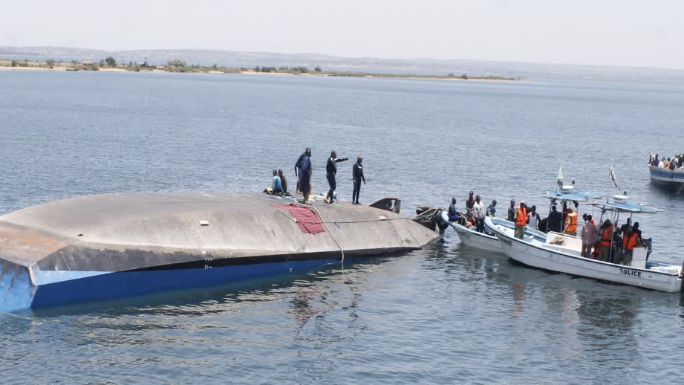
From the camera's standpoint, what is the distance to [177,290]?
1367 inches

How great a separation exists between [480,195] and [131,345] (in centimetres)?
4006

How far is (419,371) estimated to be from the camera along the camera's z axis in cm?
2807

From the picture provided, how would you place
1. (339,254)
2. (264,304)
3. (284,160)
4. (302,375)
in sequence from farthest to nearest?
(284,160)
(339,254)
(264,304)
(302,375)

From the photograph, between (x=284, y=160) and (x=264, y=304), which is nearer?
(x=264, y=304)

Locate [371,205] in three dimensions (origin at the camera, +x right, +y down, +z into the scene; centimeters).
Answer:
(171, 75, 4809)

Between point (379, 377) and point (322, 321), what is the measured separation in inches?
224

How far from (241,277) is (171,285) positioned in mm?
3665

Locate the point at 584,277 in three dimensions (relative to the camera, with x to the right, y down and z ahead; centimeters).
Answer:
(1190, 419, 4141)

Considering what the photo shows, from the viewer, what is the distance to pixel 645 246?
40.5 metres

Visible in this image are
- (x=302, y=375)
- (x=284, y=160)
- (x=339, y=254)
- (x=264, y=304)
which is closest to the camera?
(x=302, y=375)

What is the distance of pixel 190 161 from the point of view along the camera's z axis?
76016mm

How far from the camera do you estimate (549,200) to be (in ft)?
208

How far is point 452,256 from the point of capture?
148 ft

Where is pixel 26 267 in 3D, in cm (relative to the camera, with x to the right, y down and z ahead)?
(-1176, 278, 3045)

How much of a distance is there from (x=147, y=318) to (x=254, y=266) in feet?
23.6

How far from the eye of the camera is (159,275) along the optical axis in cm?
3404

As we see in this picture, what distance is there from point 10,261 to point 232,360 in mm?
9800

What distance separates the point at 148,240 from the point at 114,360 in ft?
26.8

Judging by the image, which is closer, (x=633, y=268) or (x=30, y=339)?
(x=30, y=339)

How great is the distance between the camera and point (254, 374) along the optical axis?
27.0 metres

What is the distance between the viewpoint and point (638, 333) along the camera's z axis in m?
33.6

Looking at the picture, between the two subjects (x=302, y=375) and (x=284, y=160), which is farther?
(x=284, y=160)
